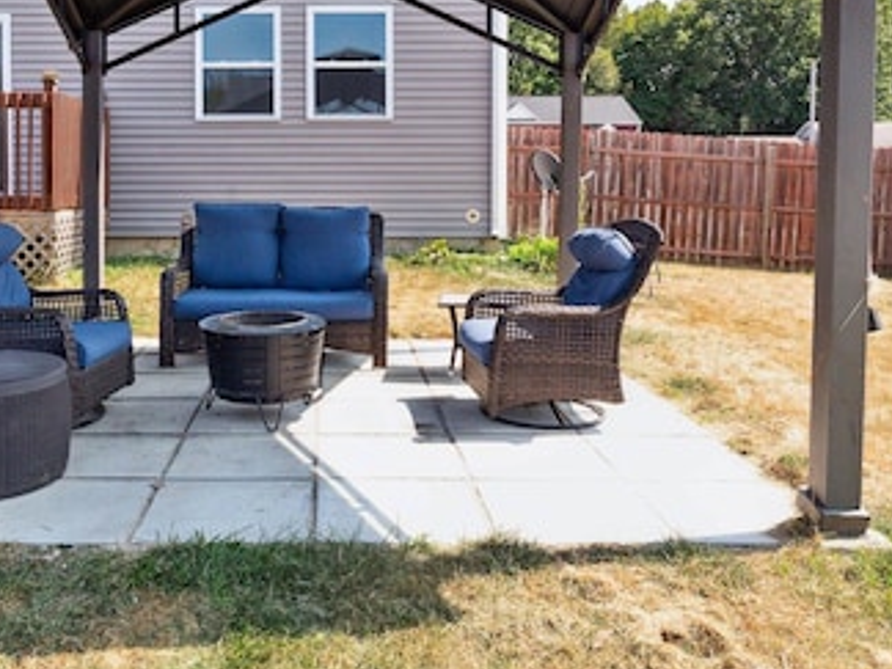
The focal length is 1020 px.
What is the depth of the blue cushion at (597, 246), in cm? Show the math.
Endpoints: (567, 248), (635, 250)
True size ≈ 37.7 cm
Apparent size = √((635 − 567)² + (250 − 248)²) = 68 px
Depth = focal length × true size / apparent size = 1020 × 37.7 / 68 = 565.5 cm
